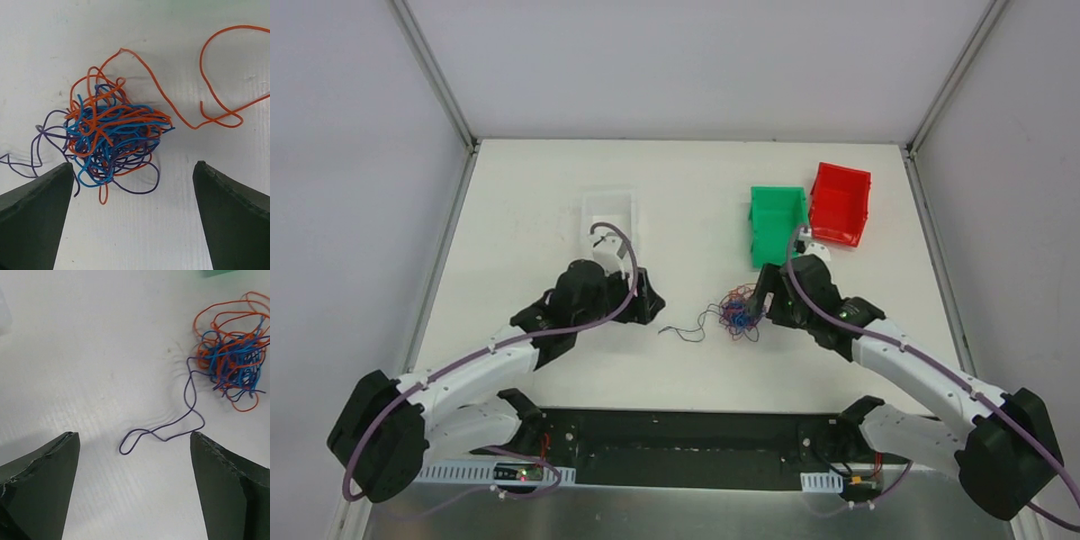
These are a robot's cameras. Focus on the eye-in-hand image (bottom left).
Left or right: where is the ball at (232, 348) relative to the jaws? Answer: The ball at (232, 348) is positioned to the gripper's right.
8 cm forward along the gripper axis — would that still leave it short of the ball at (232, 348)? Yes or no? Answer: yes
